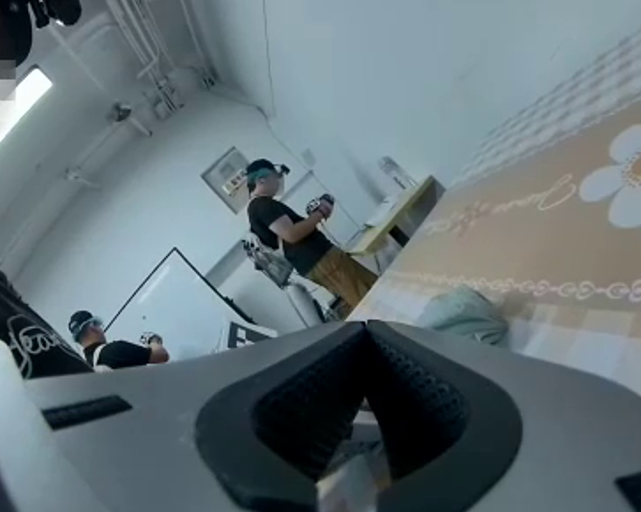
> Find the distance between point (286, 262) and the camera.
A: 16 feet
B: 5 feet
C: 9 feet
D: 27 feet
B
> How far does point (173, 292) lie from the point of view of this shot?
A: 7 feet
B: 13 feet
A
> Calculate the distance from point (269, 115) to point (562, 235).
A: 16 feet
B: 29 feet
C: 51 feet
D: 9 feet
D
